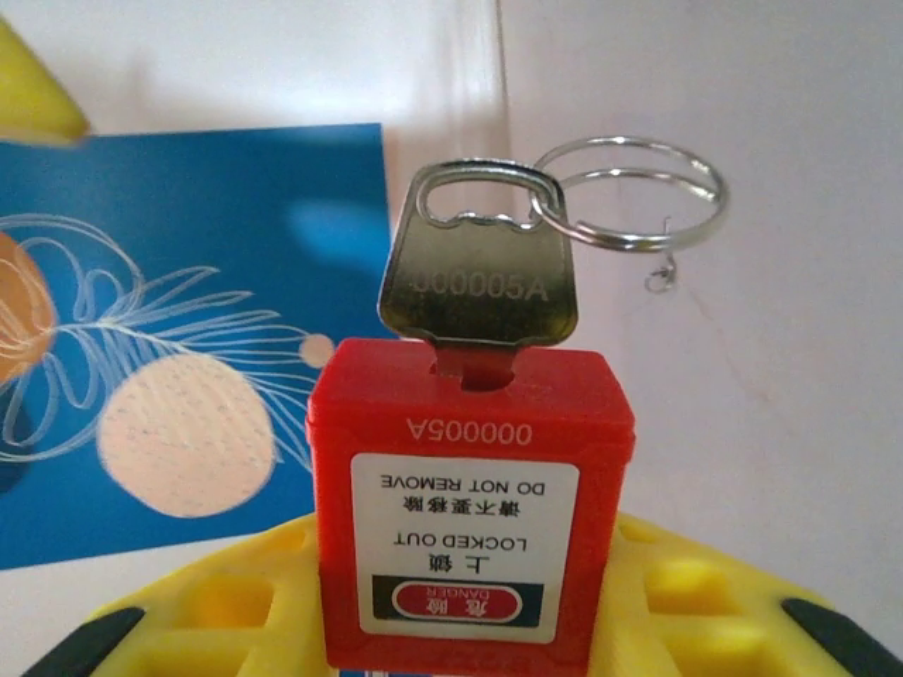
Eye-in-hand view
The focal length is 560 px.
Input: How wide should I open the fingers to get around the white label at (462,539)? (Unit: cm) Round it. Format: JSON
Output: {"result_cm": 3}
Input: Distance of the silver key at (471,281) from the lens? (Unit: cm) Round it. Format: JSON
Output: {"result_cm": 7}
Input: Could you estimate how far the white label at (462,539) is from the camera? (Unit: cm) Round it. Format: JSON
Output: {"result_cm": 7}
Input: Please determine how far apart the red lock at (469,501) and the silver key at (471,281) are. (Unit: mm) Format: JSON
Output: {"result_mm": 26}
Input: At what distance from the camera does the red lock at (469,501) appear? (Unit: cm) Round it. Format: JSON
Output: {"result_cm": 7}
